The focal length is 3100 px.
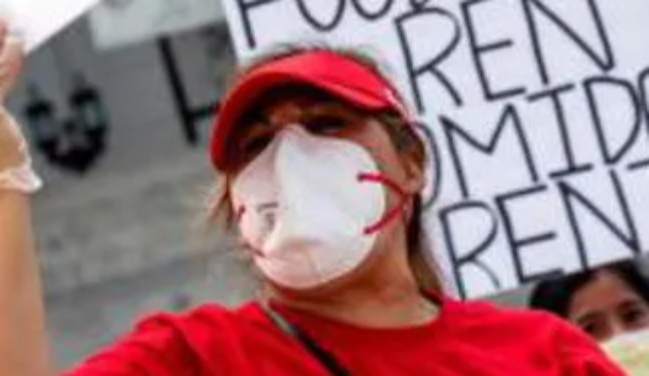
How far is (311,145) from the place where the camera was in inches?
116

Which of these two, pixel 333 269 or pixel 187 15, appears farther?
pixel 187 15

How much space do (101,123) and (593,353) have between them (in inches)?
419

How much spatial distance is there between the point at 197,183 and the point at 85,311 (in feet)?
2.69

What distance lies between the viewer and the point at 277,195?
2934mm

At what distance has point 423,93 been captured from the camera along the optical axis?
18.7 feet

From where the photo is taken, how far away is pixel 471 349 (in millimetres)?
2955

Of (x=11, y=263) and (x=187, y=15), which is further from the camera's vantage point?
(x=187, y=15)

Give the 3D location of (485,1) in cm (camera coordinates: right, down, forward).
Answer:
(29, -34, 564)

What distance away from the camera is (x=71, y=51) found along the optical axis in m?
14.6

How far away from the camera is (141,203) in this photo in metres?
12.3

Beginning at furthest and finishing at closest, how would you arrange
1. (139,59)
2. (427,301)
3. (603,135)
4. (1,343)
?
(139,59), (603,135), (427,301), (1,343)

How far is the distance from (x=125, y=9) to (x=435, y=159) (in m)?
8.23

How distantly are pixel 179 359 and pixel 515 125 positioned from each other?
2821 millimetres

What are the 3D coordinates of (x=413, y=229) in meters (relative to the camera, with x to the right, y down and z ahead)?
(0.09, 0.04, 3.14)

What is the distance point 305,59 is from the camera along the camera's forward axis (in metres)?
2.99

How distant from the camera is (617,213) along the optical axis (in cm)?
542

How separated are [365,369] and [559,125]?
276 cm

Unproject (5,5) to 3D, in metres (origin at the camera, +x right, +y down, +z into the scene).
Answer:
(-0.29, -0.17, 2.83)

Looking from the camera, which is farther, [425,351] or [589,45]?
[589,45]

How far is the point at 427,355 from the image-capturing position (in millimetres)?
2926

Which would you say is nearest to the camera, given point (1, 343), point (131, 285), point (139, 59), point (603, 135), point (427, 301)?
point (1, 343)

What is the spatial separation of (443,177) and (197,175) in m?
6.87
